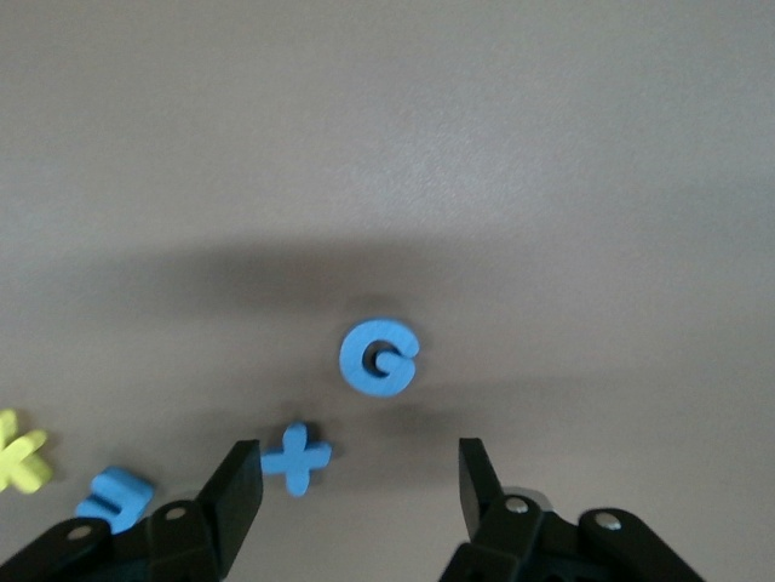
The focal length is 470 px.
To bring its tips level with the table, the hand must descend 3.5 cm.
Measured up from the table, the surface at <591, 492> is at 0.0 cm.
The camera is 18.8 cm above the table.
